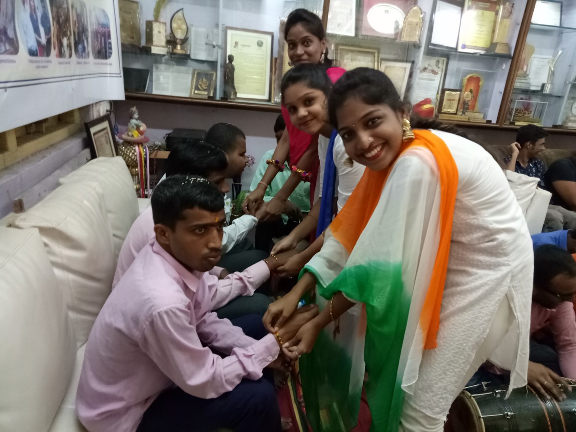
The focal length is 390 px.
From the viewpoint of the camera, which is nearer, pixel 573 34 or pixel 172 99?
pixel 172 99

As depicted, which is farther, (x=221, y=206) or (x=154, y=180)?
(x=154, y=180)

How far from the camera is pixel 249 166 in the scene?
10.4 ft

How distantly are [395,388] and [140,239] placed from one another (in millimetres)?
860

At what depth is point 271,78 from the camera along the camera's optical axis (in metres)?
2.92

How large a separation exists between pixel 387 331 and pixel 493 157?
1.80 feet

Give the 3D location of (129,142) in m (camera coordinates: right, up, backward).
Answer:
(-1.00, 0.46, -2.44)

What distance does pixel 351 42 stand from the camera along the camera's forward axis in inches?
118

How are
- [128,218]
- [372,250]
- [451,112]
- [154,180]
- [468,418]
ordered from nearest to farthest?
[372,250] → [468,418] → [128,218] → [154,180] → [451,112]

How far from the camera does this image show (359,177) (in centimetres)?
126

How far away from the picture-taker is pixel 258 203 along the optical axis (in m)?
1.98

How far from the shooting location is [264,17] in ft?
9.37

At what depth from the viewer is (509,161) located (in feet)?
10.3

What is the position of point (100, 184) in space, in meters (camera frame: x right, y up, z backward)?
(-0.73, 0.12, -1.50)

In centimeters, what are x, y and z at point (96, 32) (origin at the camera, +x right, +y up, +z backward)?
(-101, 96, -203)

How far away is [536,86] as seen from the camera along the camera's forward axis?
3.42 meters

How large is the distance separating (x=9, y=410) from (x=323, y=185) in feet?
3.61

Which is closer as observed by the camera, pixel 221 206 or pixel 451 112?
pixel 221 206

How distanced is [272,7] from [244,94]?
2.15ft

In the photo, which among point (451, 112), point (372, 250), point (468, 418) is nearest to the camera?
point (372, 250)

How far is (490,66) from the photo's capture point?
331 centimetres

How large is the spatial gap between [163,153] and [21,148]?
1.17 meters

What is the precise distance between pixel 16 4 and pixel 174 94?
1.69 m
